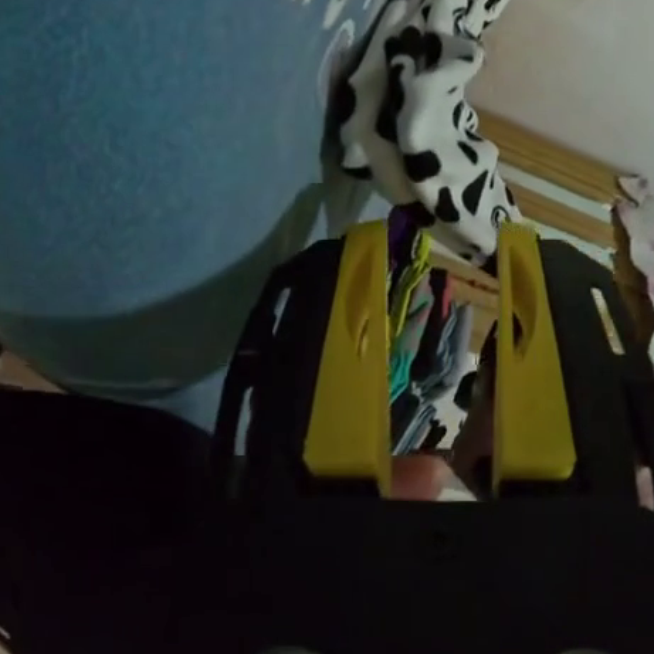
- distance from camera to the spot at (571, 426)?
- 6.4 cm.
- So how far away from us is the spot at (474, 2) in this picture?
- 18.9 cm.
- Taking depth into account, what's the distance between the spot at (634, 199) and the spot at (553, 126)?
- 73.1 cm.
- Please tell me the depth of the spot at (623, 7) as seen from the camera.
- 107.9 cm.
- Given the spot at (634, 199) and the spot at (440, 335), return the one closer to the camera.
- The spot at (440, 335).
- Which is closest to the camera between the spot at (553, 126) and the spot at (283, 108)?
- The spot at (283, 108).
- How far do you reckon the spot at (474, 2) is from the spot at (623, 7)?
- 197.0 cm.
